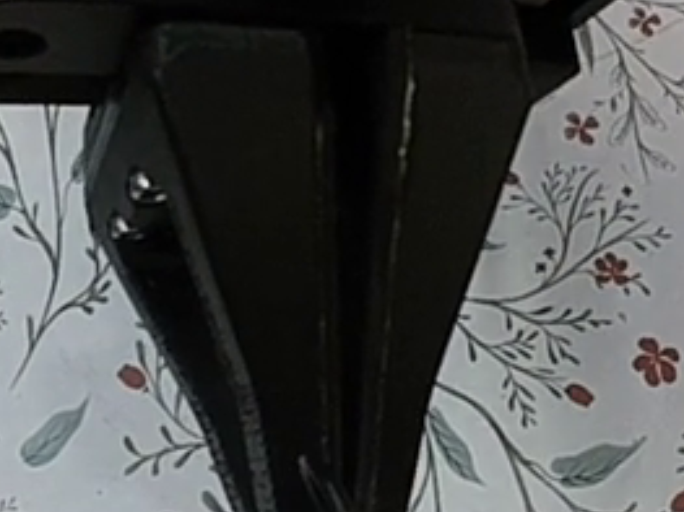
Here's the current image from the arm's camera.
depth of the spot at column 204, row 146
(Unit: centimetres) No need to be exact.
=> 10 centimeters
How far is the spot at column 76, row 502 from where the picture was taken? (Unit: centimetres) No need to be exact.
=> 27 centimeters
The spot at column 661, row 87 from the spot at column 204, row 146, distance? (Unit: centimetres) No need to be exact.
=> 27 centimeters
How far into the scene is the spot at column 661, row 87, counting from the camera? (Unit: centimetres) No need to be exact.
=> 33 centimeters
